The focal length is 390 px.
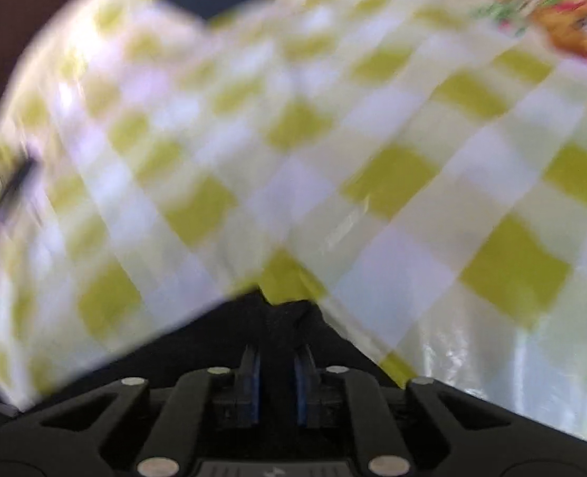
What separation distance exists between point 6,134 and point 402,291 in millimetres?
753

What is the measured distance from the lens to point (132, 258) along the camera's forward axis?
1.028 ft

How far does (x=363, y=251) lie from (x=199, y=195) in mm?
157

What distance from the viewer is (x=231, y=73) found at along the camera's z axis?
17.54 inches

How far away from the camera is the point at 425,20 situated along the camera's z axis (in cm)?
37.0

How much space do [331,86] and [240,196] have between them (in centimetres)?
14.8

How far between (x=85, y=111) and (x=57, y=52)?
231 mm

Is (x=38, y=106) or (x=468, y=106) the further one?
(x=38, y=106)

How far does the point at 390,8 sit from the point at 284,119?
8.93 inches

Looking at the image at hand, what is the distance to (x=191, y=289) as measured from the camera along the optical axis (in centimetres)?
27.7

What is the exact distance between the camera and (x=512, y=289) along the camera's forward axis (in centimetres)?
19.5

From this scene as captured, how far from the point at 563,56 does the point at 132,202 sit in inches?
19.05

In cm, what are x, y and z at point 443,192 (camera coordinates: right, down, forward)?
(9.8, -3.1, 24.3)

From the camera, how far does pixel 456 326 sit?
0.20 metres

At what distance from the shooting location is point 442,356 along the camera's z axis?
19.2 centimetres

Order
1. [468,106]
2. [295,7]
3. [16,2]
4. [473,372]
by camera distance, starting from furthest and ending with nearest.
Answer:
[16,2] → [295,7] → [468,106] → [473,372]

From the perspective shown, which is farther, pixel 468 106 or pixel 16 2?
pixel 16 2

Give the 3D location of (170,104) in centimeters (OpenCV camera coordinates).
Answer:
(-14.9, -16.6, 44.6)

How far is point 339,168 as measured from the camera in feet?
0.96

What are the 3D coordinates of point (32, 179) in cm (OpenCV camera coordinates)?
(-39.0, -9.5, 49.2)

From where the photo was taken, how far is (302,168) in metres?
0.31

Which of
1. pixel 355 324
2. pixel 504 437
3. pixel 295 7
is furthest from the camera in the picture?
pixel 295 7

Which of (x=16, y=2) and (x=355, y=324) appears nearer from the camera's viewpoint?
(x=355, y=324)
